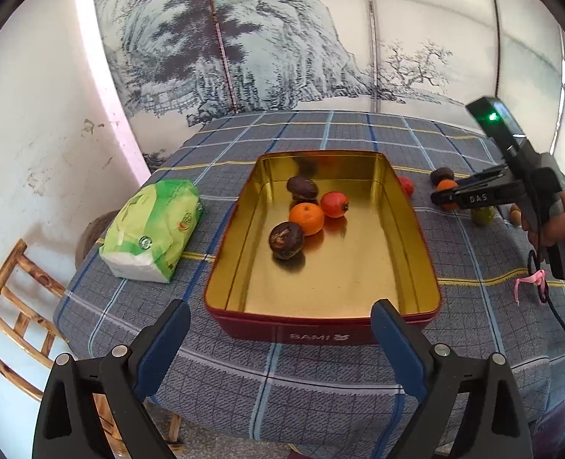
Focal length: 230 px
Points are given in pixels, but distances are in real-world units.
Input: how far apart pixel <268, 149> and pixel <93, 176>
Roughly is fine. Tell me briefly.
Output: About 79 centimeters apart.
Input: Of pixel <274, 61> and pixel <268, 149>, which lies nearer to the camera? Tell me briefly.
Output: Pixel <268, 149>, I think.
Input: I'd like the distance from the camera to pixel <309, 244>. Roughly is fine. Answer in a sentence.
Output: It's roughly 25 centimeters from the lens.
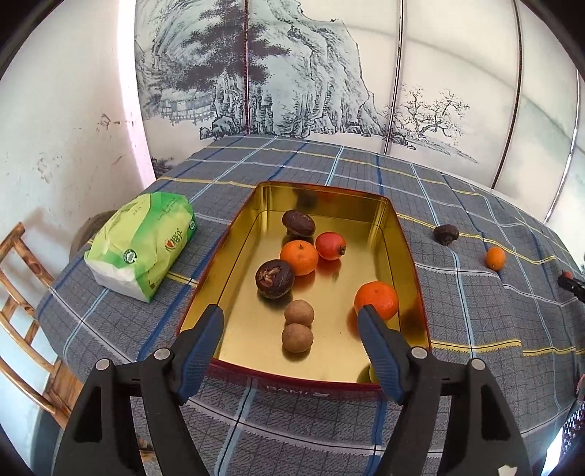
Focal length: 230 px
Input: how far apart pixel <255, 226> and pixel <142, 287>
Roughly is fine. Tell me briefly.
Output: About 16 centimeters apart.
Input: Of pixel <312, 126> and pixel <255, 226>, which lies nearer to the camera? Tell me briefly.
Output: Pixel <255, 226>, I think.
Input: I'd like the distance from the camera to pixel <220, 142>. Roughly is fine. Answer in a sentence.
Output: It's roughly 60 centimeters from the lens.
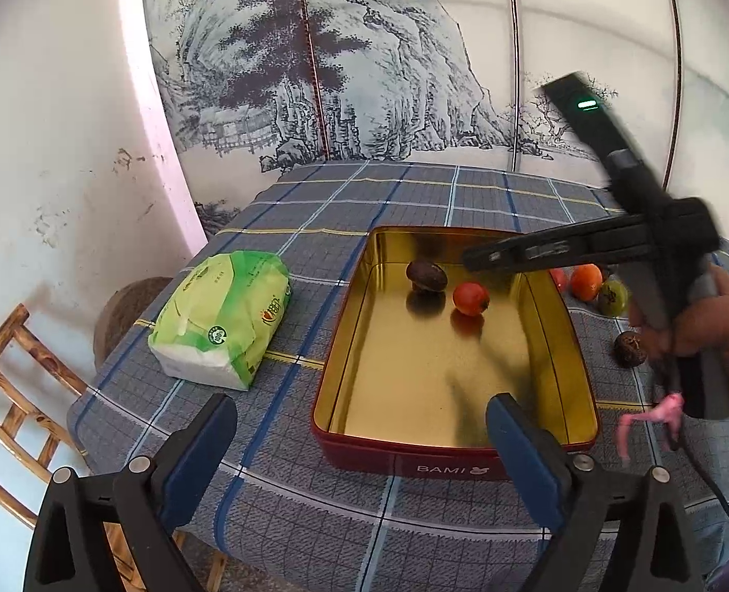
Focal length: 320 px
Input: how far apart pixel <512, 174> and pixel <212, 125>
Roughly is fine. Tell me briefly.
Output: About 80 centimeters apart.
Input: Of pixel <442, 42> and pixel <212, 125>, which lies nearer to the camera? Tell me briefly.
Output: Pixel <442, 42>, I think.
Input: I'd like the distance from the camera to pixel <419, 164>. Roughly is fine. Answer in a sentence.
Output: It's roughly 66 centimeters from the lens.
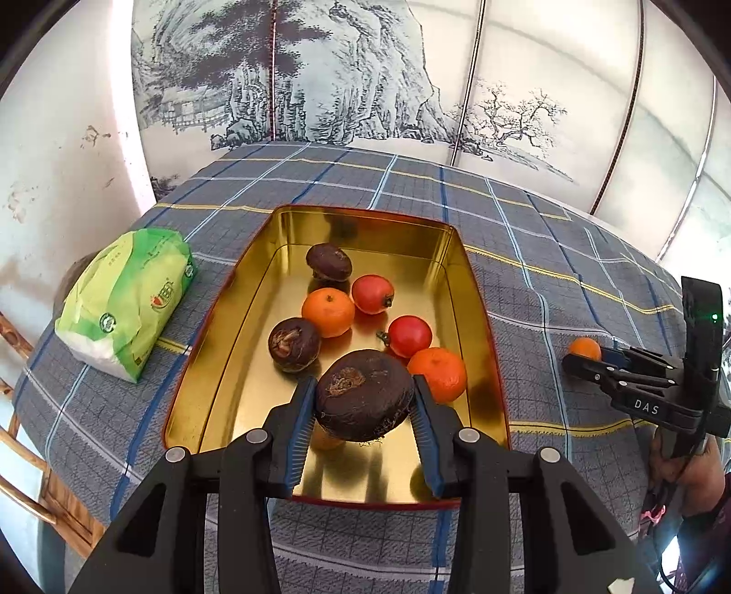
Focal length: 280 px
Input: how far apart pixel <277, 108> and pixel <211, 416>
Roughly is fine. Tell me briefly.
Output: About 73 centimeters apart.
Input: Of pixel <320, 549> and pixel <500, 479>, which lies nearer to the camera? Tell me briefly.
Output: Pixel <500, 479>, I think.
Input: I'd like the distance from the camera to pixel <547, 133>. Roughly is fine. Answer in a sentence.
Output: It's roughly 52 centimeters from the lens.
